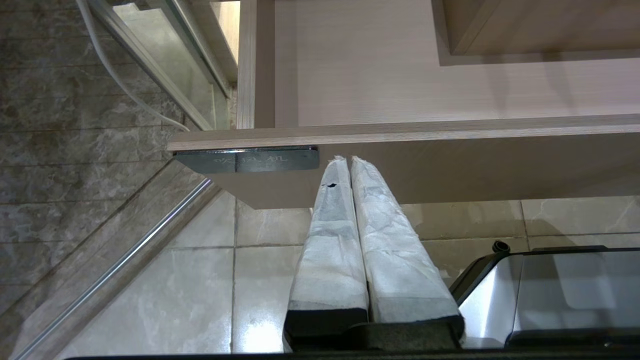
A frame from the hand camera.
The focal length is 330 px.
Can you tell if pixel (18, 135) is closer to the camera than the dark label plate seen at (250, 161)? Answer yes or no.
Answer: no
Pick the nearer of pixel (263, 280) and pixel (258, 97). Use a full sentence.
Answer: Of pixel (263, 280) and pixel (258, 97), nearest the camera position is pixel (258, 97).
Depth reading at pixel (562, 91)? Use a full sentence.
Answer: Seen from the camera, pixel (562, 91) lies at a depth of 434 mm.
